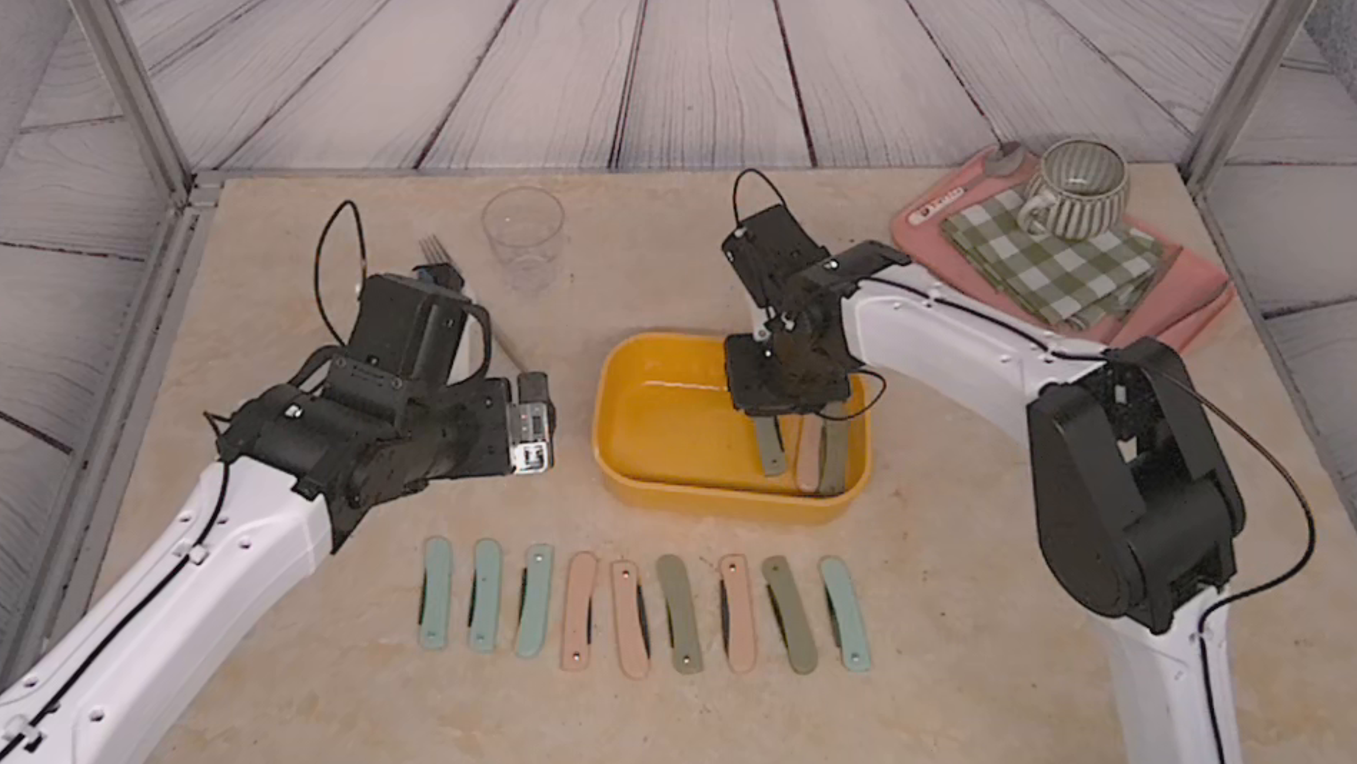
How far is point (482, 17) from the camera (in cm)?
111.8
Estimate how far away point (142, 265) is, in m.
1.214
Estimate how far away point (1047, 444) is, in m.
0.559
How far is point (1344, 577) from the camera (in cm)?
92.5
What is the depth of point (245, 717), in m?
0.852
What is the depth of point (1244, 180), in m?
1.215
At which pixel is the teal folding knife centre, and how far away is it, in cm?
(845, 620), 89.2 cm
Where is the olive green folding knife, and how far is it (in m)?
(684, 634), 0.890 m
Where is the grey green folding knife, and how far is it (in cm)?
(791, 615), 90.3 cm
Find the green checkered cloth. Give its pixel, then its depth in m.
(1076, 283), 1.120 m
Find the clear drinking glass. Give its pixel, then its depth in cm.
(525, 248), 114.7 cm
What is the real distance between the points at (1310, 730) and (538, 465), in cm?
64.2
